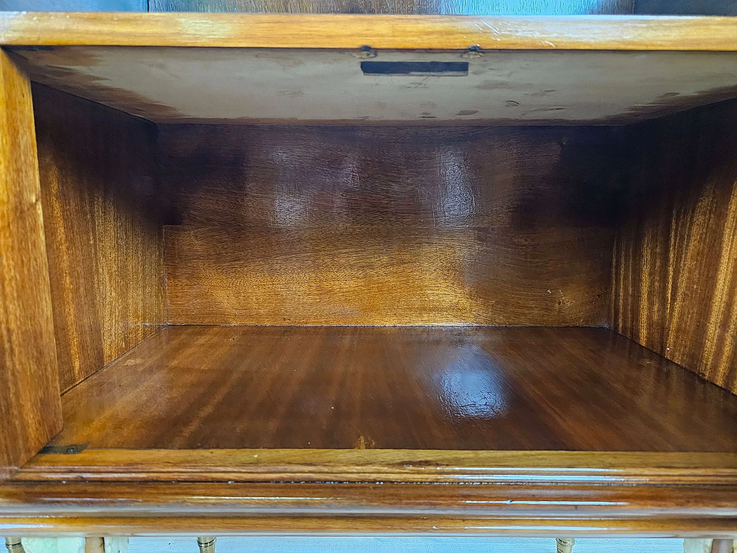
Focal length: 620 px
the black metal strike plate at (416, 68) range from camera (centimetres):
58.7
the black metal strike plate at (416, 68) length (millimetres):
100
